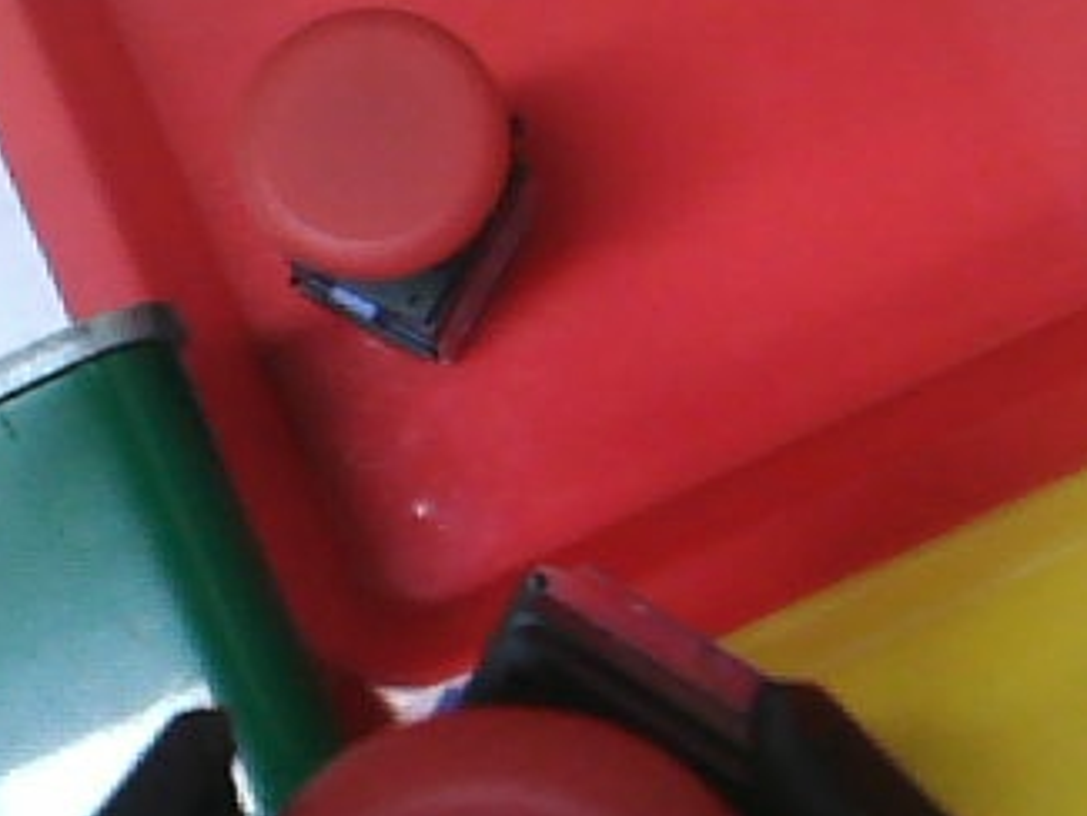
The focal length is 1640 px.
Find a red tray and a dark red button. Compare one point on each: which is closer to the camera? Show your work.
Red tray: pixel (1015, 25), depth ≈ 30.0 cm
Dark red button: pixel (376, 148), depth ≈ 22.4 cm
Depths: 22.4 < 30.0
Closer: dark red button
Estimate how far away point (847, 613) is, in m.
0.28
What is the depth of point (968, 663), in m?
0.28
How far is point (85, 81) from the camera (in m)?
0.29
